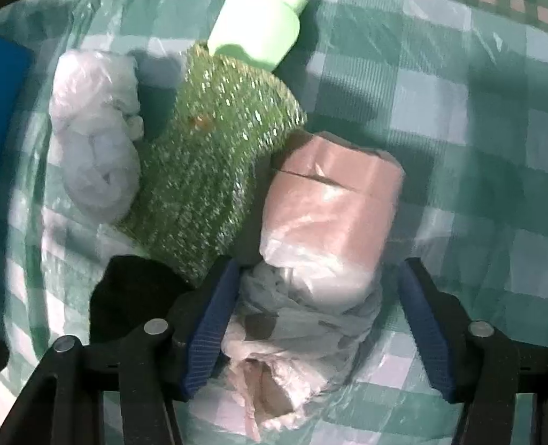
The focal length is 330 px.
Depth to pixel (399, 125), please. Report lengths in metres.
0.132 m.
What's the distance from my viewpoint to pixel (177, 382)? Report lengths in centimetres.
6.9 cm or so.
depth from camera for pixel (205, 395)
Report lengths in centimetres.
16.6 cm or so.
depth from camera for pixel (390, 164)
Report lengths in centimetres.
10.1 cm, roughly.
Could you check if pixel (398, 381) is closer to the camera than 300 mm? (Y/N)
Y
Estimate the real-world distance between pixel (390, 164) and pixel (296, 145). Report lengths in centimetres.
~3.2 cm
